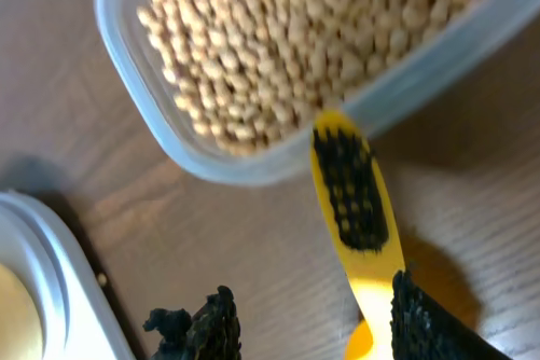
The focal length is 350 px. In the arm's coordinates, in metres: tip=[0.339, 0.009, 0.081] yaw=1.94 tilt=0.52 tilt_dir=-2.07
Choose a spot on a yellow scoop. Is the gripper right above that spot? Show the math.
Yellow scoop: pixel (372, 265)
Going straight down, the gripper lands at: (365, 253)
Gap right in the picture ≈ 0.015 m
Gap up in the picture ≈ 0.010 m, after correcting for the viewing angle (in raw pixels, the point is below the landing spot)
Picture right, in the arm's axes = (cos(yaw), sin(yaw)) = (cos(1.94), sin(1.94)) = (-0.361, 0.933)
Picture up, in the arm's axes = (-sin(yaw), cos(yaw)) = (-0.933, -0.361)
Move = gap right * picture right + gap up * picture up = 0.015 * (-0.361, 0.933) + 0.010 * (-0.933, -0.361) = (-0.015, 0.010) m
Target = tip + move = (0.339, 0.009) + (-0.015, 0.010) = (0.324, 0.019) m
Distance to move = sqrt((-0.015)^2 + 0.010^2) = 0.018 m
Lined up (within 0.02 m)? 0.018 < 0.02, so yes
